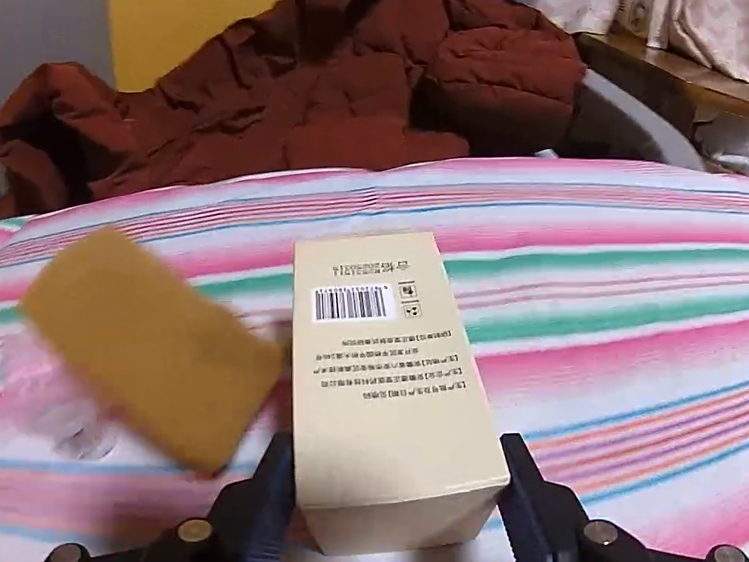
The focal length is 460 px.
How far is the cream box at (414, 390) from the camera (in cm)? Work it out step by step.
True span ≈ 5.0 cm
Opposite edges: (292, 399), (483, 386)
Span in the image = √((483 − 292)² + (399 − 386)²) = 191 px
Depth = focal length × true span ÷ span in the image = 460 × 5.0 ÷ 191 = 12.0 cm
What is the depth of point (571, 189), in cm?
29.1
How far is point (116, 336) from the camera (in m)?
0.108
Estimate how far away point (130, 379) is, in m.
0.109
